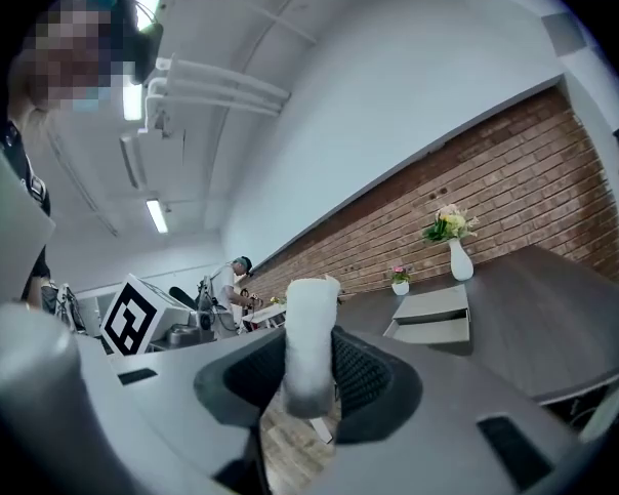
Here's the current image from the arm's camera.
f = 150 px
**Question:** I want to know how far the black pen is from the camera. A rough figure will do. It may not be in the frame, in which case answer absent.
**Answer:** absent

